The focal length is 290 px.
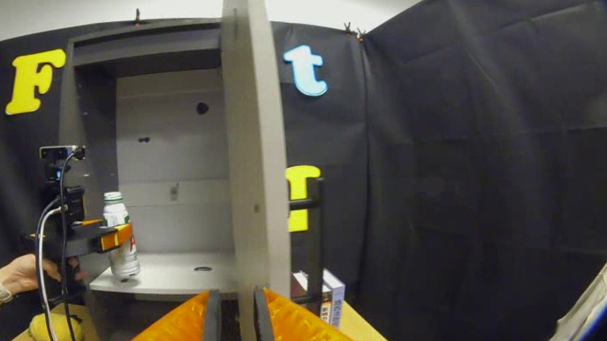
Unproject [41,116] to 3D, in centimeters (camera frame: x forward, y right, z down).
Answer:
(68.7, -93.3, -22.9)

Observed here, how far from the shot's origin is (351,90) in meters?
1.233

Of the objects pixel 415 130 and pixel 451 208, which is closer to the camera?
pixel 451 208

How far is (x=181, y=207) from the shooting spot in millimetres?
720

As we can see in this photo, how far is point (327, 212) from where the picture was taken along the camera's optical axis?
3.745ft

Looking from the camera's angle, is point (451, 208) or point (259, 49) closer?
point (259, 49)

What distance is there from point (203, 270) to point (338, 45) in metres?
1.222

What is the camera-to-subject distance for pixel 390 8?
1.523 metres

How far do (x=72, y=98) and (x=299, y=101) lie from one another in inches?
33.72

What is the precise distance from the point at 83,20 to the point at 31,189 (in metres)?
0.902

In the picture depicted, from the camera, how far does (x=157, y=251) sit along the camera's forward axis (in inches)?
26.94

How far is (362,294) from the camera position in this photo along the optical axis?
3.811ft

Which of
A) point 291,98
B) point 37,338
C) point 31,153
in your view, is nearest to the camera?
point 37,338

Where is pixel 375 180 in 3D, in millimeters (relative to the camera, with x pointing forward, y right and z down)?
(1187, 308, 49)

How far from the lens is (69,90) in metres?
0.409

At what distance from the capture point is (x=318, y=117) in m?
1.158

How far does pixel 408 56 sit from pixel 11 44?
5.690 ft

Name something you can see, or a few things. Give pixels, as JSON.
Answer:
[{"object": "open door", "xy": [251, 103]}]
